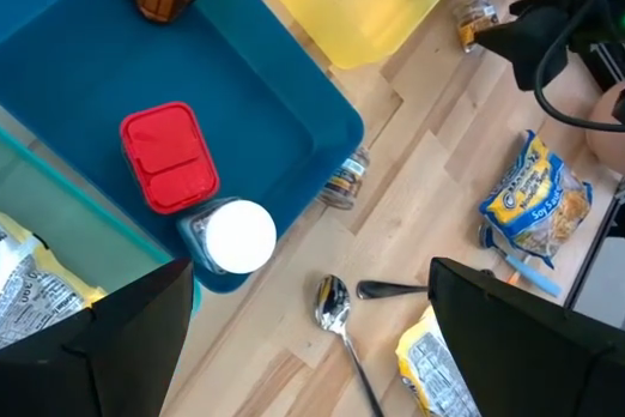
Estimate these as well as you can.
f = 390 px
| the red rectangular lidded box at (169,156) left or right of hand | Left |
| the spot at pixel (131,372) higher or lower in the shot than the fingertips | Lower |
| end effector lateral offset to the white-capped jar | 4 cm left |
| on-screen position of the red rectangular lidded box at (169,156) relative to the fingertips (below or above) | Above |
